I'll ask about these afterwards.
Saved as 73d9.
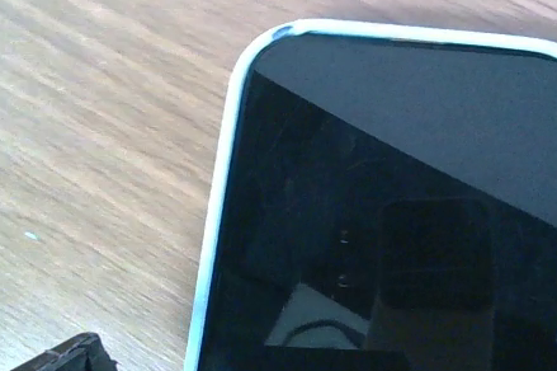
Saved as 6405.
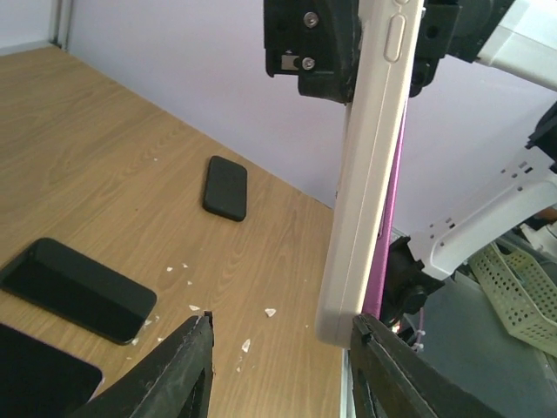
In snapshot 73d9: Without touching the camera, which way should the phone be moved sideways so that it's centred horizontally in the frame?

left

